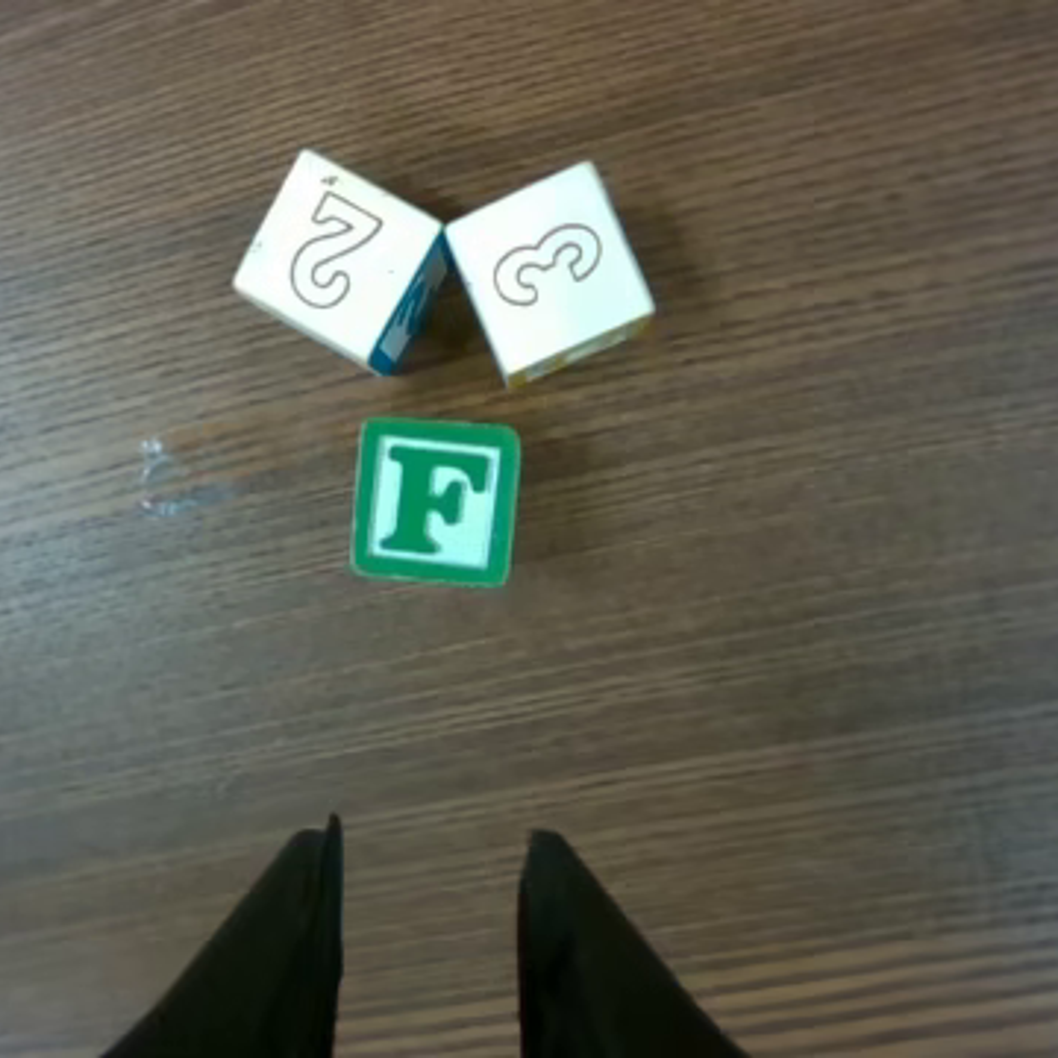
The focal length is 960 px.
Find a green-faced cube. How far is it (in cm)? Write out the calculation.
Position in the image: (433, 501)
Endpoints: (356, 495), (514, 507)
Size in pixels = sqrt((514 - 356)**2 + (507 - 495)**2) = 158 px
Physical size ~ 2.9 cm
Depth = focal length * physical size / size in pixels = 960 * 2.9 / 158 = 17.6 cm
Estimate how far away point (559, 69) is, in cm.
19.9
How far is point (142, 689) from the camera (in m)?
0.217
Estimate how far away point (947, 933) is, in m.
0.200
